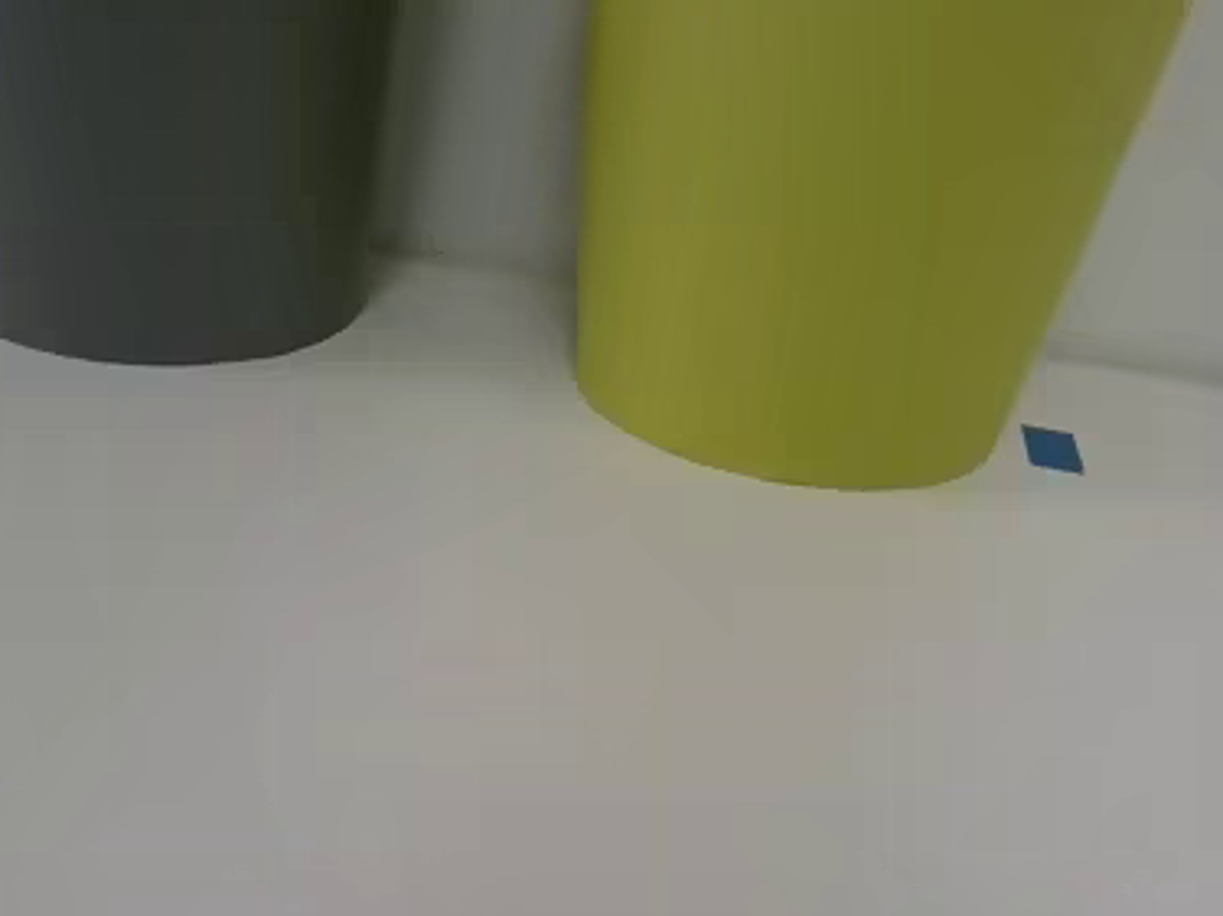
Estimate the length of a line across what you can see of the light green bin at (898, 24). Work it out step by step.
True size: about 16.9 cm
Opposite edges: (588, 31), (1172, 49)
Size in pixels = sqrt((1172 - 588)^2 + (49 - 31)^2) = 584 px
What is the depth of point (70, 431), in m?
0.40
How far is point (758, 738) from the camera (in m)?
0.30
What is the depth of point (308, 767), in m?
0.28
